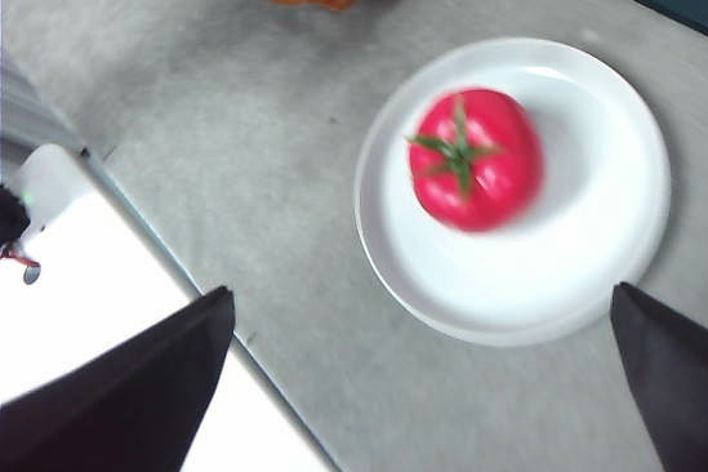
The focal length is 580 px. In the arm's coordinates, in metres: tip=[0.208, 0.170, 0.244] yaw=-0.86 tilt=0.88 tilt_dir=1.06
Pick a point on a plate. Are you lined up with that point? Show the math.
Plate: pixel (593, 243)
Spot straight below the gripper: (580, 386)
Offset right in the image ≈ 0.017 m
Offset up in the image ≈ 0.073 m
Image right, in the arm's axes = (cos(yaw), sin(yaw)) = (cos(-0.86), sin(-0.86)) = (0.652, -0.758)
Image up, in the arm's axes = (-sin(yaw), cos(yaw)) = (0.758, 0.652)
Move = offset right * image right + offset up * image up = 0.017 * (0.652, -0.758) + 0.073 * (0.758, 0.652) = (0.066, 0.035) m
New position = tip + move = (0.208, 0.170) + (0.066, 0.035) = (0.274, 0.205) m
Distance to move = sqrt(0.066^2 + 0.035^2) = 0.075 m
Lined up (within 0.02 m)? 0.075 >= 0.02, so no
